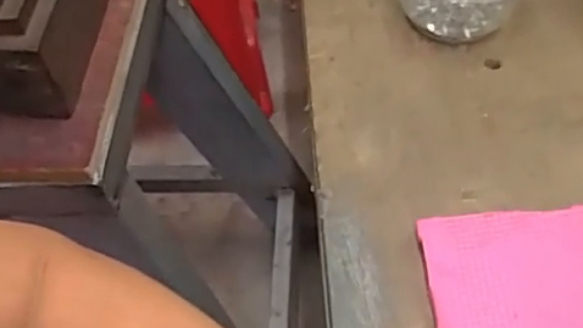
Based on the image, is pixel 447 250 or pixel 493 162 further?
pixel 493 162

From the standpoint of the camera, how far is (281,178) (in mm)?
1073

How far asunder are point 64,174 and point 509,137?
12.68 inches

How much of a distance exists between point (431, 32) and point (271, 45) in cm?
101.4

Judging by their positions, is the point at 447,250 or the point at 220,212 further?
the point at 220,212

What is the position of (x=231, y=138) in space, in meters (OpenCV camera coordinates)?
(-0.081, -0.037, 0.967)

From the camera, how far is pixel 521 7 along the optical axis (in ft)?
1.727

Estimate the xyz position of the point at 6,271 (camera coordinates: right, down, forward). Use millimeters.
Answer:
(-133, 50, 346)

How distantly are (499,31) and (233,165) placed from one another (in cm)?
59.7

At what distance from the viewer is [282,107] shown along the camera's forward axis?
4.428ft

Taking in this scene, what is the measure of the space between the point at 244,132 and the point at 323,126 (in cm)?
48.1

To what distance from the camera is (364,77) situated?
50.5 centimetres

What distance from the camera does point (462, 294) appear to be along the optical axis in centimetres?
38.7

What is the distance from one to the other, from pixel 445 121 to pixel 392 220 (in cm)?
8.9

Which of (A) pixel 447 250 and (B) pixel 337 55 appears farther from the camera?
(B) pixel 337 55

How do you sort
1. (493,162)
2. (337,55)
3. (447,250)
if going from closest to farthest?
(447,250) < (493,162) < (337,55)

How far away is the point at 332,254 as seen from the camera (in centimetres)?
42.4

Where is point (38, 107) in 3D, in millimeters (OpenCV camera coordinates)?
(-187, -44, 531)

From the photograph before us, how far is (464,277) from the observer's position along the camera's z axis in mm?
392

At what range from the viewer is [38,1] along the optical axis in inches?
19.64

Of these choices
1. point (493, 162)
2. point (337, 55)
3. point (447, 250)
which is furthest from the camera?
point (337, 55)

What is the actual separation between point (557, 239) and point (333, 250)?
0.135 meters

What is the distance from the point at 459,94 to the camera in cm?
48.6
